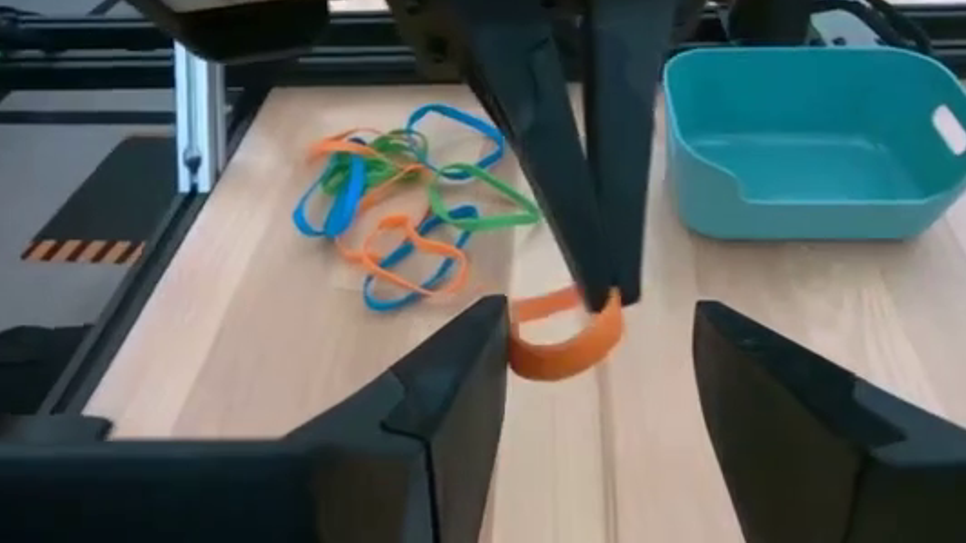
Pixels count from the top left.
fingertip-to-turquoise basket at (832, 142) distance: 0.308 meters.
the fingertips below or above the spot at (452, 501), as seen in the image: Above.
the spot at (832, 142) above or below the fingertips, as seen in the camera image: Above.
